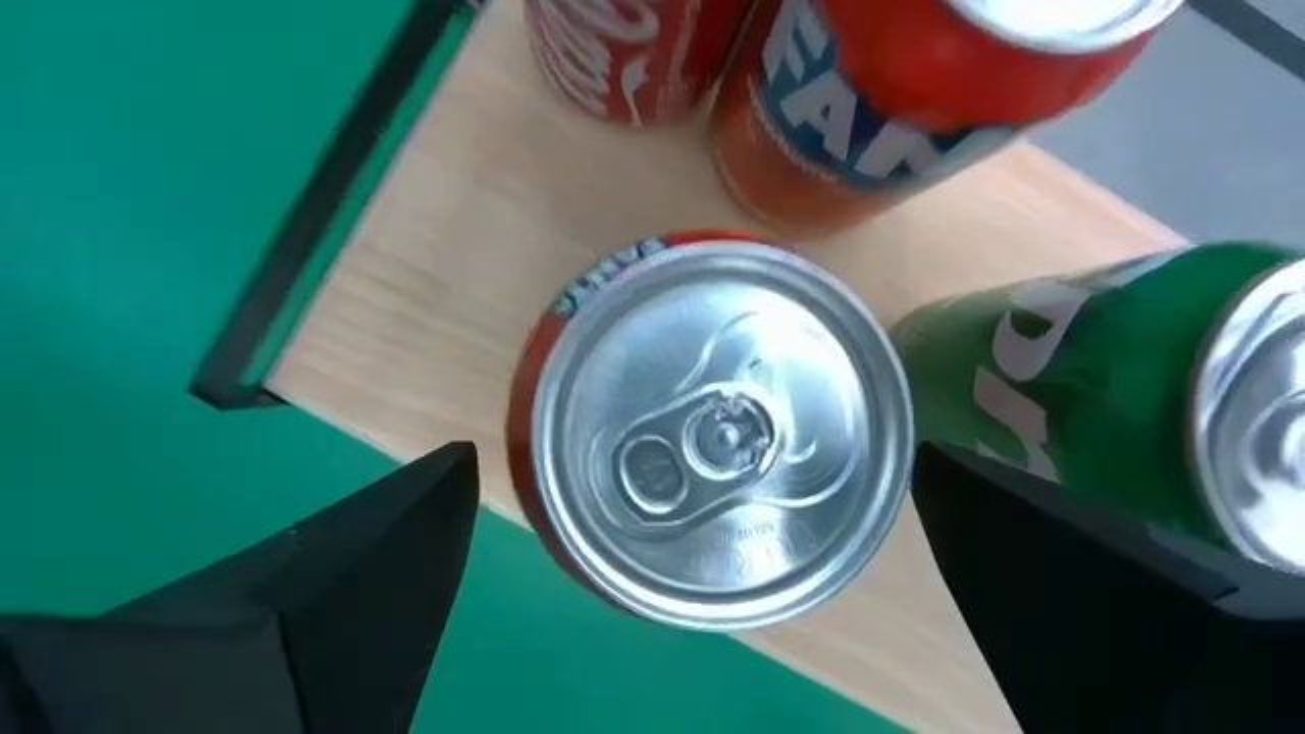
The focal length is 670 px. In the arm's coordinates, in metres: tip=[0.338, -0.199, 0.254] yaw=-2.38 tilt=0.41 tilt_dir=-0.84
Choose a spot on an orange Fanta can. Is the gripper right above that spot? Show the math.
Orange Fanta can: pixel (714, 449)
Going straight down, the gripper lands at: (713, 474)
Offset right in the image ≈ -0.002 m
Offset up in the image ≈ 0.006 m
Image right, in the arm's axes = (cos(yaw), sin(yaw)) = (cos(-2.38), sin(-2.38)) = (-0.724, -0.690)
Image up, in the arm's axes = (-sin(yaw), cos(yaw)) = (0.690, -0.724)
Move = offset right · image right + offset up · image up = -0.002 · (-0.724, -0.690) + 0.006 · (0.690, -0.724) = (0.006, -0.003) m
New position = tip + move = (0.338, -0.199) + (0.006, -0.003) = (0.344, -0.202) m
Length of the move = √(0.006² + (-0.003)²) = 0.007 m
Lined up (within 0.02 m)? 0.007 < 0.02, so yes
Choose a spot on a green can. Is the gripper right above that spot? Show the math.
Green can: pixel (1112, 410)
Going straight down, the gripper lands at: (713, 474)
Offset right in the image ≈ 0.067 m
Offset up in the image ≈ 0.011 m
Image right, in the arm's axes = (cos(yaw), sin(yaw)) = (cos(-2.38), sin(-2.38)) = (-0.724, -0.690)
Image up, in the arm's axes = (-sin(yaw), cos(yaw)) = (0.690, -0.724)
Move = offset right · image right + offset up · image up = 0.067 · (-0.724, -0.690) + 0.011 · (0.690, -0.724) = (-0.041, -0.054) m
New position = tip + move = (0.338, -0.199) + (-0.041, -0.054) = (0.297, -0.253) m
Length of the move = √((-0.041)² + (-0.054)²) = 0.068 m
Lined up (within 0.02 m)? 0.068 ≥ 0.02, so no
